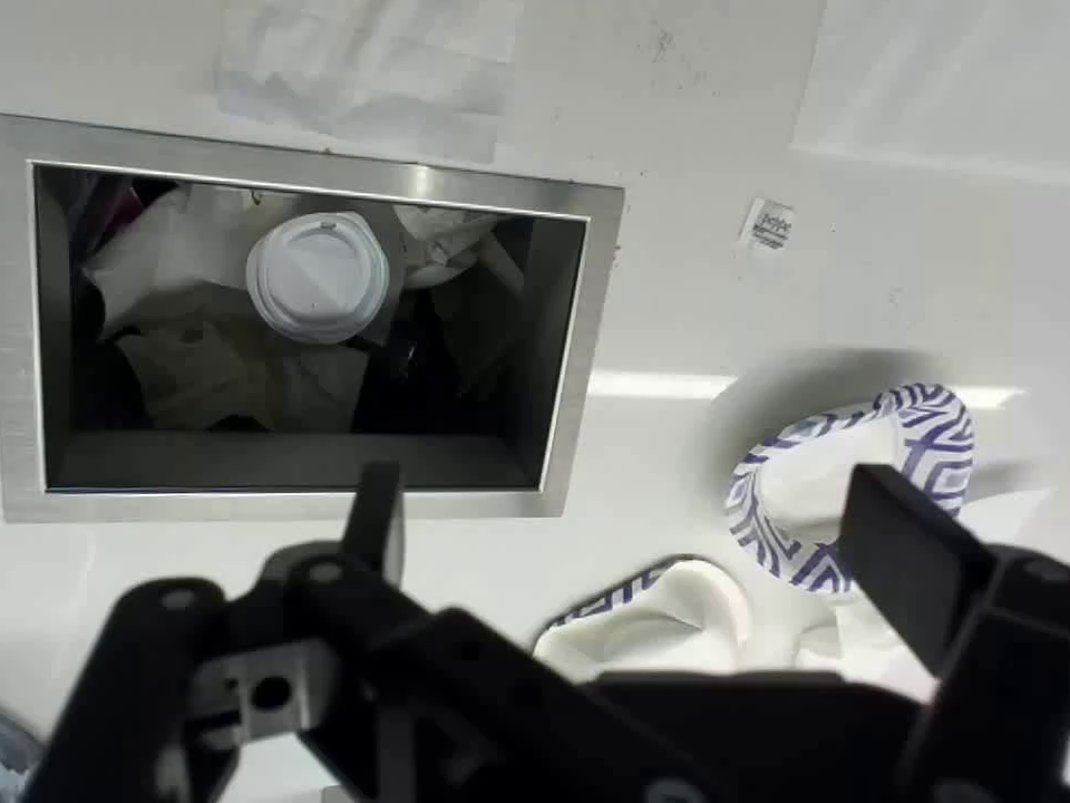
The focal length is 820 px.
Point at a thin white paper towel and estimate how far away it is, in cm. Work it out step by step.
Location: (375, 70)
Edges: (222, 47), (512, 82)
Size in the image = √((512 - 222)² + (82 - 47)²) = 292 px
True size ≈ 12.9 cm
Distance = focal length · true size / size in the image = 820 · 12.9 / 292 = 36.2 cm
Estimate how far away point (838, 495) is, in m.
0.531
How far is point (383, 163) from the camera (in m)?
0.378
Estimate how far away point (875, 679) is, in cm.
59.8
